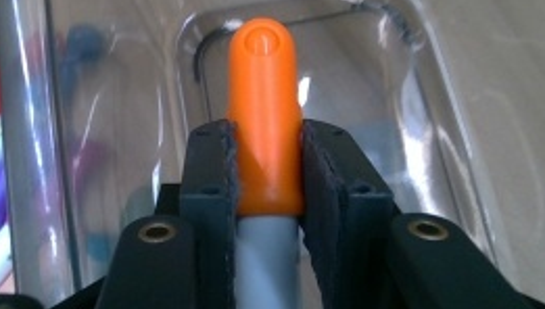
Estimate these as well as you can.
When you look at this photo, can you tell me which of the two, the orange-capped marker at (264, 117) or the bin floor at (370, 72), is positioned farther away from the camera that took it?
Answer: The bin floor
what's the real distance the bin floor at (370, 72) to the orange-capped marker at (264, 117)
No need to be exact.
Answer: Roughly 13 centimetres
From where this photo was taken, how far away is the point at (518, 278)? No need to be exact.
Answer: Roughly 21 centimetres
